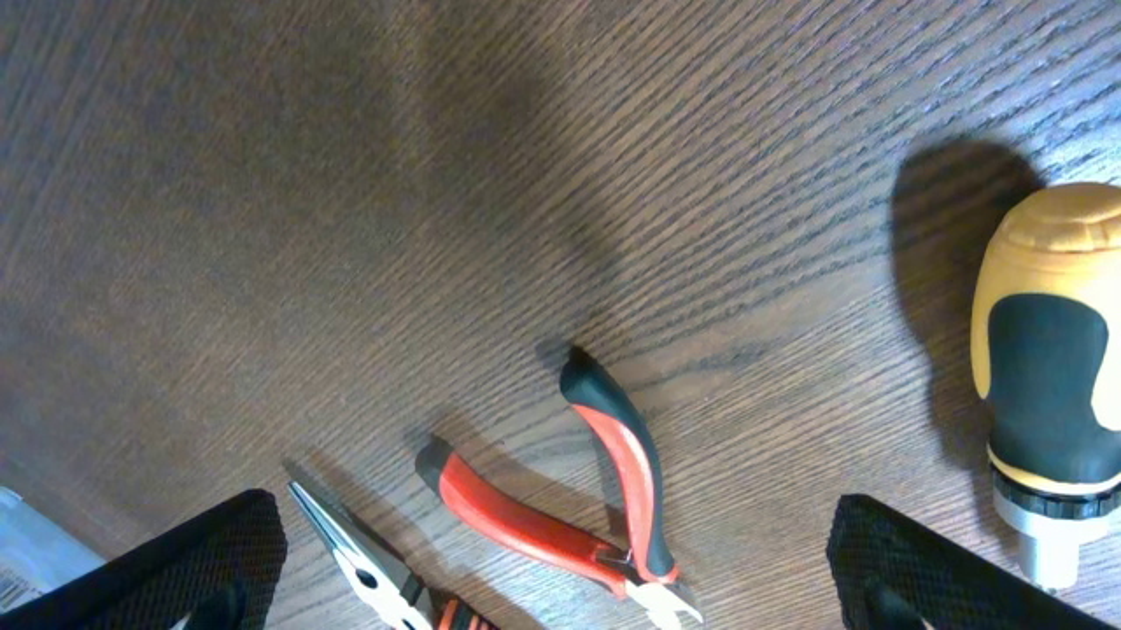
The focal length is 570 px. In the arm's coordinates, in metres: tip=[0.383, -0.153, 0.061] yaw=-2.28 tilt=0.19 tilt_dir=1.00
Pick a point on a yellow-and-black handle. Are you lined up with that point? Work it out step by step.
Yellow-and-black handle: at (1051, 333)
Going straight down, the gripper lands at: (604, 331)
Gap right in the picture ≈ 0.088 m
Gap up in the picture ≈ 0.023 m
Picture right, in the arm's axes = (cos(yaw), sin(yaw)) = (cos(-2.28), sin(-2.28)) = (-0.651, -0.759)
Picture up, in the arm's axes = (-sin(yaw), cos(yaw)) = (0.759, -0.651)
Move = gap right * picture right + gap up * picture up = 0.088 * (-0.651, -0.759) + 0.023 * (0.759, -0.651) = (-0.040, -0.082) m
New position = tip + move = (0.383, -0.153) + (-0.040, -0.082) = (0.343, -0.235) m
Distance to move = sqrt((-0.040)^2 + (-0.082)^2) = 0.091 m
Lined up (within 0.02 m)? 0.091 >= 0.02, so no
